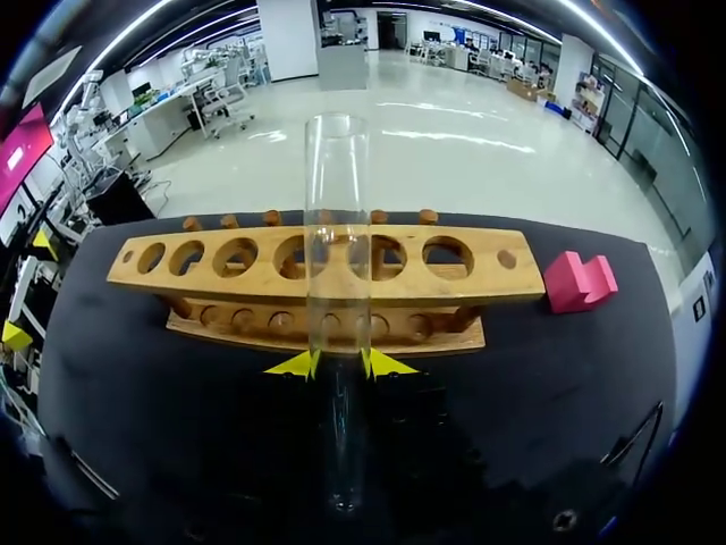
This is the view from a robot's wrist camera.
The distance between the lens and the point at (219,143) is 212.1 centimetres.
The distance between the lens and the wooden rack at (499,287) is 8.0 centimetres.
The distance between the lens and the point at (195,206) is 150.9 centimetres.
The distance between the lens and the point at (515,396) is 11.7 centimetres.
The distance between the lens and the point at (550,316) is 14.7 centimetres.
